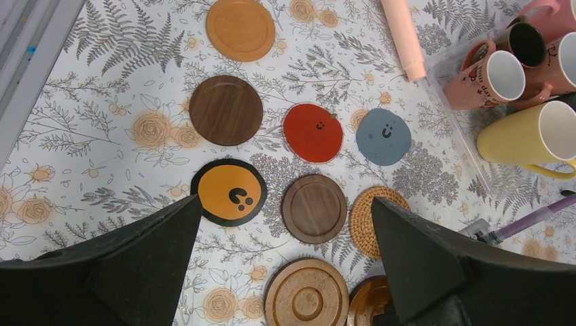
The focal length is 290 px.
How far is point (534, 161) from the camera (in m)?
0.40
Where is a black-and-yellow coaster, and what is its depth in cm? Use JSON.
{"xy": [229, 183], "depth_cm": 35.6}
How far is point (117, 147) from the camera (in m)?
0.33
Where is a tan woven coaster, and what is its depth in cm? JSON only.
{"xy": [363, 233], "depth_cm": 39.4}
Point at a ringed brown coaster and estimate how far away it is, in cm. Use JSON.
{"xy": [306, 300], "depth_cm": 36.2}
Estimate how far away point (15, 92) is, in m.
0.31
